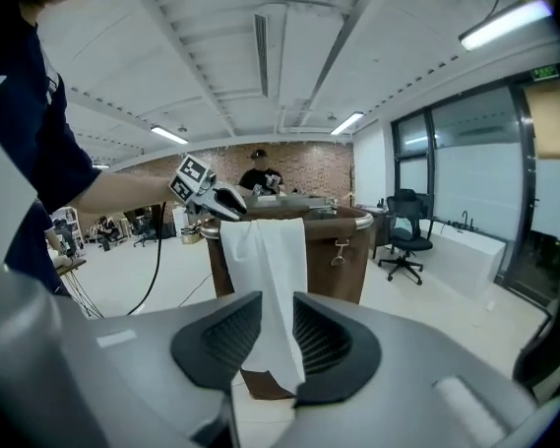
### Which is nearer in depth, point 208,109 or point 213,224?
Point 213,224

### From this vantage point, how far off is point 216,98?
1.97 metres

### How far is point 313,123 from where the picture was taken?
3.34 metres

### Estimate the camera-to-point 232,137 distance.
3.59 metres

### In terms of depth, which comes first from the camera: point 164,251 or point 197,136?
Point 164,251

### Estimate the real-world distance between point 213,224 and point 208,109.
3.27 metres

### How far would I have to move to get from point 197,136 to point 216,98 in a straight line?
1.87 metres

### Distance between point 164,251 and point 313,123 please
4.68 metres

